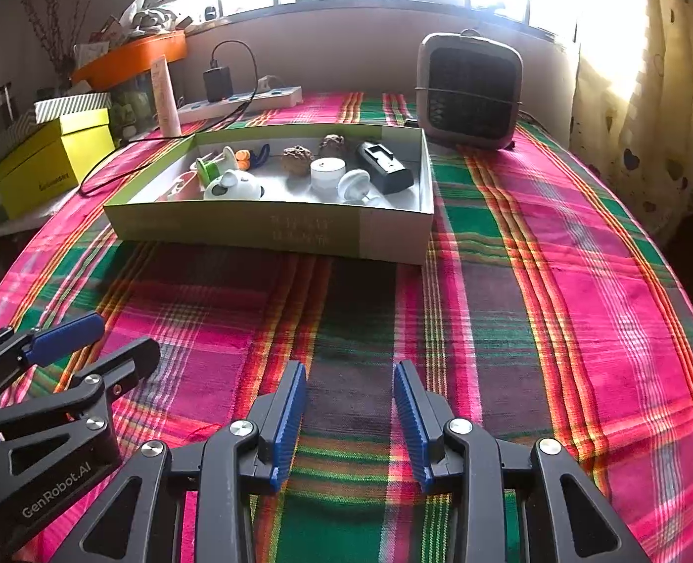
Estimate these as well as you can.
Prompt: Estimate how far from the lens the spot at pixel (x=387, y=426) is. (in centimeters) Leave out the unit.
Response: 11.1

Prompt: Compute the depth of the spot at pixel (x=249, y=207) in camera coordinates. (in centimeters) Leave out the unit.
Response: 16.1

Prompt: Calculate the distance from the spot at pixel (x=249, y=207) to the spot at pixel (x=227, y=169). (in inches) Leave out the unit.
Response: 3.9

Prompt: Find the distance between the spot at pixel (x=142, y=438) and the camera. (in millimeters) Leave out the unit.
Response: 103

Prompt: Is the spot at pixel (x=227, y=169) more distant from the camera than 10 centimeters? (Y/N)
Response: Y.

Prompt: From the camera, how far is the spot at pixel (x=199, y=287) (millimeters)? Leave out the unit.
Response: 167

